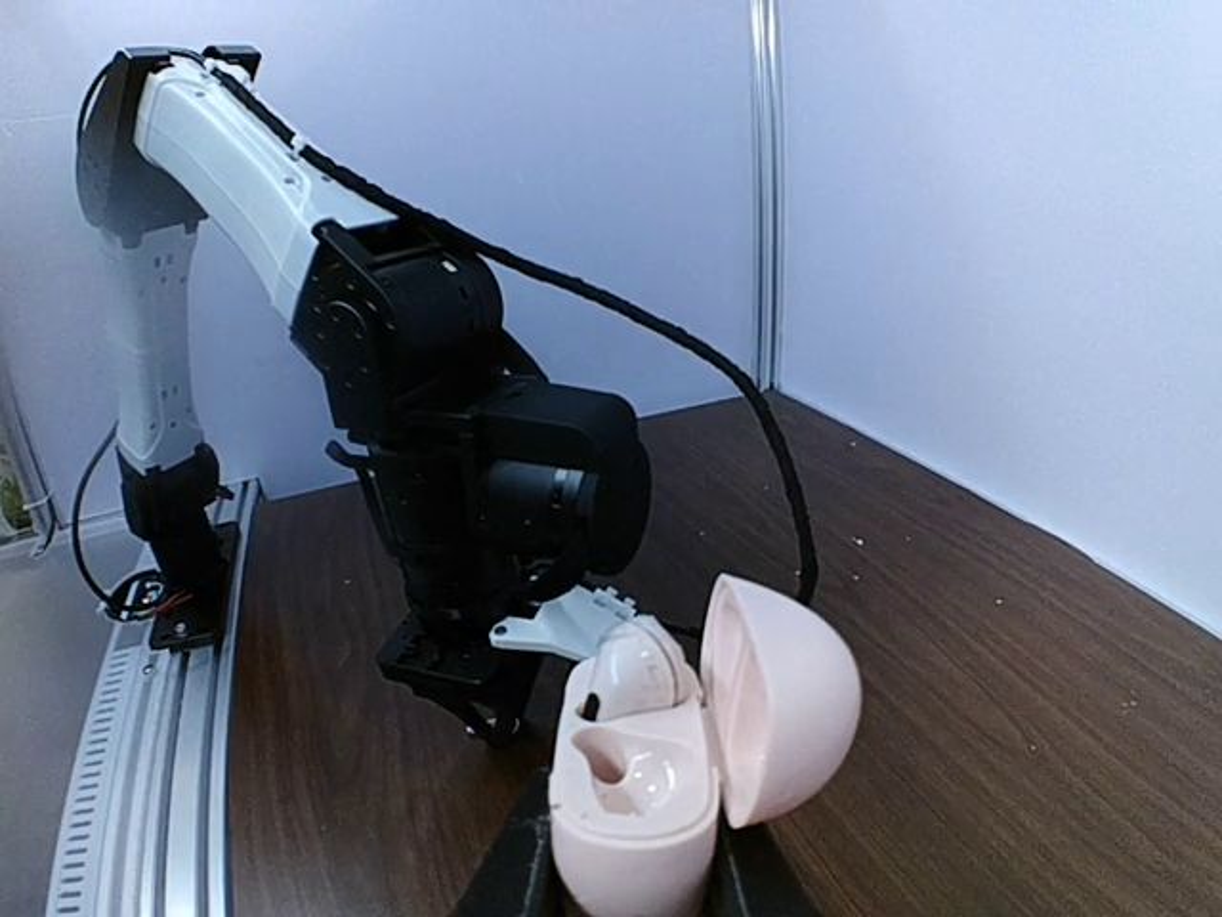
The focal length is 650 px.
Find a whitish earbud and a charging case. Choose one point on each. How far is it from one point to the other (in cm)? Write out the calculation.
Whitish earbud: at (638, 677), depth ≈ 8.6 cm
Charging case: at (760, 730), depth ≈ 6.6 cm
Offset across the image ≈ 1.3 cm
Depth offset = 8.6 - 6.6 = 2.0 cm
Straight-line distance = √(offset across the image² + depth offset²) = √(1.3² + 2.0²) = 2.4 cm
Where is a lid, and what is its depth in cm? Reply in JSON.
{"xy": [778, 673], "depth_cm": 7.0}
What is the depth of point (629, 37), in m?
0.69
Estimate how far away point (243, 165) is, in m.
0.24
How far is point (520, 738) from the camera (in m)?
0.37
